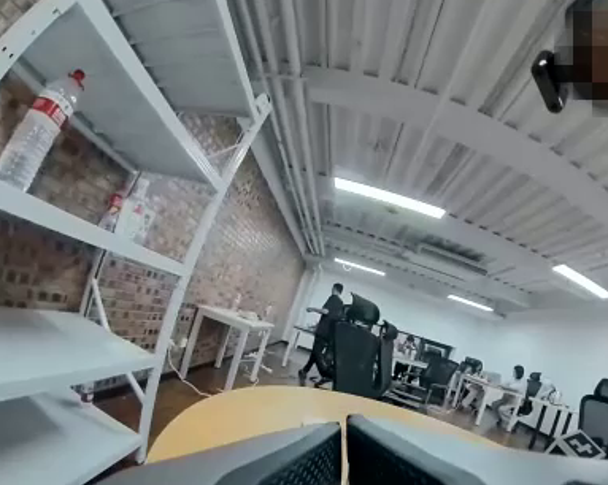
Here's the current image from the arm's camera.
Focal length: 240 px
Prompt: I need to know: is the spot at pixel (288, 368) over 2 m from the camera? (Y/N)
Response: Y.

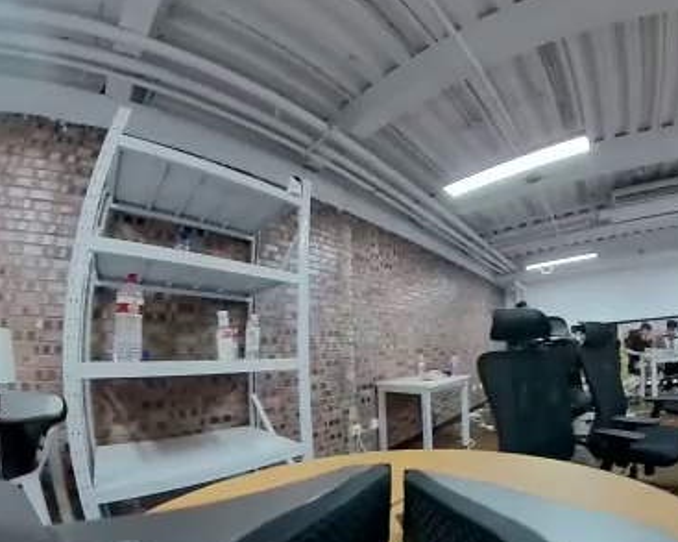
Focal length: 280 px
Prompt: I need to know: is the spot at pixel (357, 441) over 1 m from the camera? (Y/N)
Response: Y.

